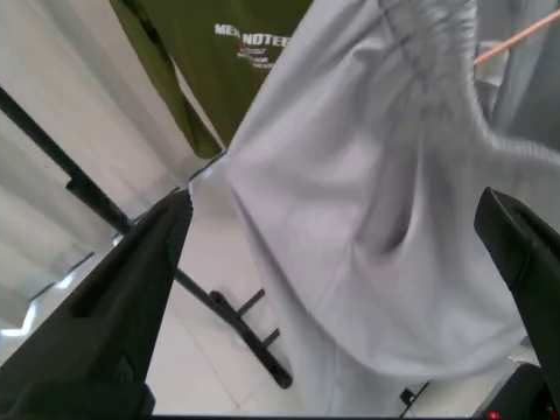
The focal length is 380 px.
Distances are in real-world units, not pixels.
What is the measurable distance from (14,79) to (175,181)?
67.1cm

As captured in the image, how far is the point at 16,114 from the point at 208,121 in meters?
0.432

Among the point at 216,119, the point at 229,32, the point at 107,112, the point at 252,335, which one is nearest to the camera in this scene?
the point at 229,32

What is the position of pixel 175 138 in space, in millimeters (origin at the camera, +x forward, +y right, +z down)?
(1589, -425, -294)

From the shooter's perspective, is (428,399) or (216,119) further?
(216,119)

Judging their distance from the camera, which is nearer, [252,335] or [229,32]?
[229,32]

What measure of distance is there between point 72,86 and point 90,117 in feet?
0.383

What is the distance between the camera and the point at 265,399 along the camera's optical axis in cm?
106.1

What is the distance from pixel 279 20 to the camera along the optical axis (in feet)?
2.059

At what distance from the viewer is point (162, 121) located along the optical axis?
1525mm

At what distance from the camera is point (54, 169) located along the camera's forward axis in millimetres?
1393

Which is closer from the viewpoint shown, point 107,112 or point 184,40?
point 184,40

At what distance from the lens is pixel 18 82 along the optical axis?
1184 mm

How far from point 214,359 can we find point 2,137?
3.175 ft

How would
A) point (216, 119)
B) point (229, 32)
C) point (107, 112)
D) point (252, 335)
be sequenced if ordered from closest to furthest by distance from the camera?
1. point (229, 32)
2. point (216, 119)
3. point (252, 335)
4. point (107, 112)

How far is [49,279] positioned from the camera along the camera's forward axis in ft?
5.122

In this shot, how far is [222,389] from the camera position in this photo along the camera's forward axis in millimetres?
1119

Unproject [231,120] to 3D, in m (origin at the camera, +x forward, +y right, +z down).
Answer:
(0.842, -0.104, -0.195)

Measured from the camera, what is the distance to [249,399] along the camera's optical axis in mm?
1076

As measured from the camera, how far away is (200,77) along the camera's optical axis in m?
0.768

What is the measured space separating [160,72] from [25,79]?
0.685 meters

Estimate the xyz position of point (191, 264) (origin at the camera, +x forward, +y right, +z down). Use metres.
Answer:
(1.435, -0.324, 0.203)

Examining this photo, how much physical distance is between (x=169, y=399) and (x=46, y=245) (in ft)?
2.541
